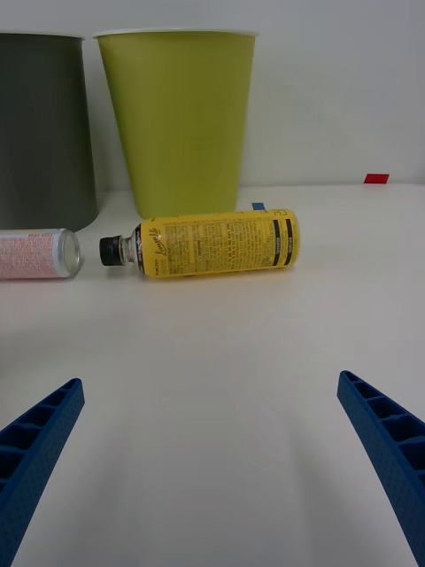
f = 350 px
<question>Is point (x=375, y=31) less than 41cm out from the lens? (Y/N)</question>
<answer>N</answer>
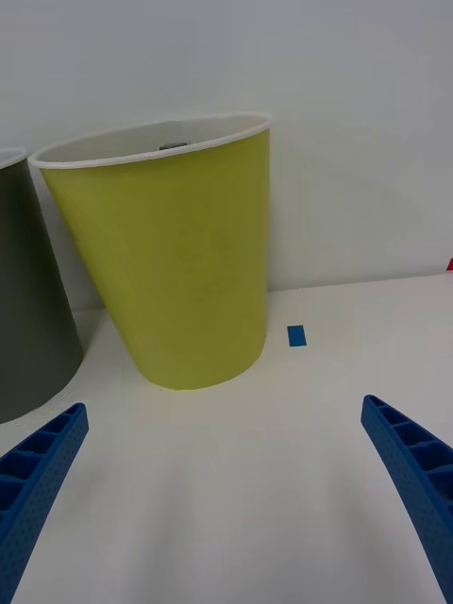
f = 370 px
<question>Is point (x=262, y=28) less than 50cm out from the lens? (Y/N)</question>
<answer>Y</answer>
